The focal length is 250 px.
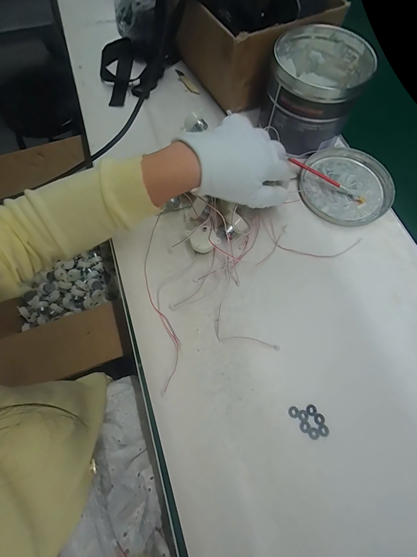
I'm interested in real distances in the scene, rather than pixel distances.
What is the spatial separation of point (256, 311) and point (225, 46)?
36.2cm

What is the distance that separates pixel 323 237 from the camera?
0.34 meters

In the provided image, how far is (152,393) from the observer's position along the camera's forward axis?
0.27 meters

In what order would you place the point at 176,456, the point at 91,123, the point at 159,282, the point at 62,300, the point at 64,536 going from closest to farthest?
the point at 64,536, the point at 176,456, the point at 159,282, the point at 91,123, the point at 62,300

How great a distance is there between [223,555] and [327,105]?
49.5 cm

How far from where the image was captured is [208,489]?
23.8 centimetres

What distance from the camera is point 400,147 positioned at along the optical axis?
1.42 meters

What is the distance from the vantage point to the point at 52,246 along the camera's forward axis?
262 millimetres

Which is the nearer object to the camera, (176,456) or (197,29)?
(176,456)

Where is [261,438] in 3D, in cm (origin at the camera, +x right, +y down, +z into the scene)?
(5.3, 16.2, 25.5)

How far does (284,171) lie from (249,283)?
0.474 ft

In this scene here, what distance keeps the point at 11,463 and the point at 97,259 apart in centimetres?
57.2

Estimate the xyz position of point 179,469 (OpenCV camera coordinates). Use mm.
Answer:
(-28, 183, 241)

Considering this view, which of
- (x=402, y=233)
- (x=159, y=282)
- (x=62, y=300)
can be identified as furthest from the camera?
(x=62, y=300)

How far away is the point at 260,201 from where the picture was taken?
0.29 m

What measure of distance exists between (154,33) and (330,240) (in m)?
0.48

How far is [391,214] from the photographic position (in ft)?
1.19

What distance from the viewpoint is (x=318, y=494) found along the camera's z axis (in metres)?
0.24

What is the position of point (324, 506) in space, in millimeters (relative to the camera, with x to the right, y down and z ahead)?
(110, 215, 238)

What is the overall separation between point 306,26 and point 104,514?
600 mm

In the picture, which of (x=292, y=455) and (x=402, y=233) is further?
(x=402, y=233)

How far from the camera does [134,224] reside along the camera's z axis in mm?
281

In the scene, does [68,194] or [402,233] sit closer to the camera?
[68,194]
